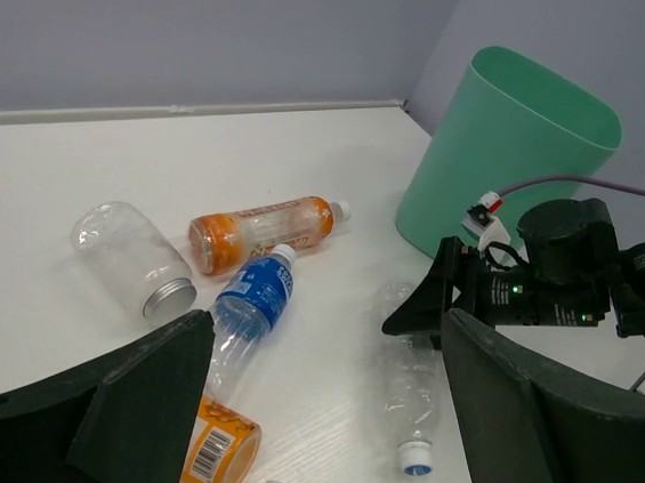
the on-screen vertical direction for getting the white cap at (414,453) to the orange juice bottle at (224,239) is up
If the robot picked up the white cap at (414,453), it would carry it to the orange juice bottle by moving it to the left in the frame.
